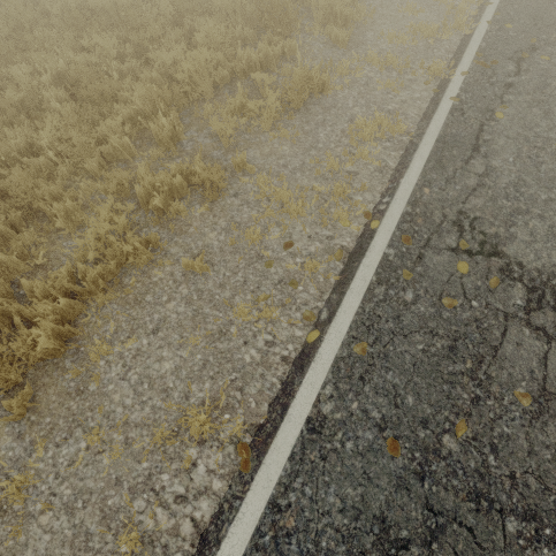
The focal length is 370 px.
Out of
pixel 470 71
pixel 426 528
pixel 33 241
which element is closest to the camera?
pixel 426 528

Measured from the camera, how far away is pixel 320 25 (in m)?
6.75

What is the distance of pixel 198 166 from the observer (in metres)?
4.58

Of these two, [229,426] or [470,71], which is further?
[470,71]

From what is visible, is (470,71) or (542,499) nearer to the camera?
(542,499)

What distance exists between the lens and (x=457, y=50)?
6.37m

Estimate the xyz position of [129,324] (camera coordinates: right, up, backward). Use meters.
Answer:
(-1.53, -0.47, -3.83)

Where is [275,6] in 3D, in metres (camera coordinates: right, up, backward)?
(-0.04, 4.65, -6.14)

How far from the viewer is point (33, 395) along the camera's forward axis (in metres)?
3.47

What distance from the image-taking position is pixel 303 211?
4574 mm

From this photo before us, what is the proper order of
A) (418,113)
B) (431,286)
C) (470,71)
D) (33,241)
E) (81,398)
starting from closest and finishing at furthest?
(81,398), (431,286), (33,241), (418,113), (470,71)

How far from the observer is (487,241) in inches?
162

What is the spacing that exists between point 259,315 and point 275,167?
2.25m

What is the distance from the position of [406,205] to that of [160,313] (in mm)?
3118

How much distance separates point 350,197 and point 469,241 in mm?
1476

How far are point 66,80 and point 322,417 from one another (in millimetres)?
6737

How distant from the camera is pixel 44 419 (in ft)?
11.1

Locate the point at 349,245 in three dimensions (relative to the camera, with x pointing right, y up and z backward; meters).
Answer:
(0.83, 0.38, -4.28)

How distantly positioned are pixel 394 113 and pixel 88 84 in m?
4.65

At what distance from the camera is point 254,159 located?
5.06 m

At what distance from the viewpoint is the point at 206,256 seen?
425 centimetres

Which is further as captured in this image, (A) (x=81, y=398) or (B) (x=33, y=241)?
(B) (x=33, y=241)

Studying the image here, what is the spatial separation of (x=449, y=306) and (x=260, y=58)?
4945 millimetres
